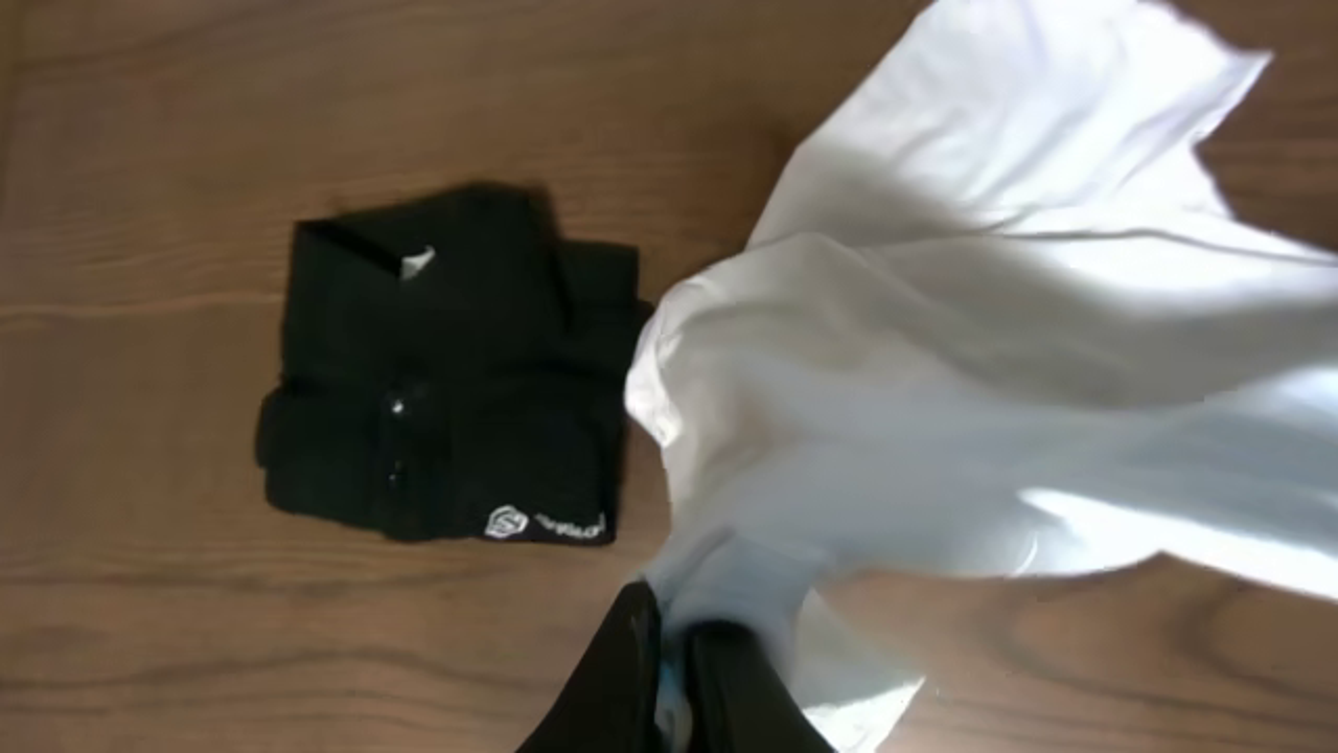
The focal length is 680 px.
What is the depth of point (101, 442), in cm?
48.2
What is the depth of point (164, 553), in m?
0.46
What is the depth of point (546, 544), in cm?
40.9
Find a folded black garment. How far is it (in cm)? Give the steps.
Position in the image: (452, 398)
Edges: (427, 540), (481, 182)
Apparent size = √((481 - 427)² + (540 - 182)²) = 362 px
Real size ≈ 21.9 cm
Distance = focal length × real size / apparent size = 680 × 21.9 / 362 = 41.1 cm
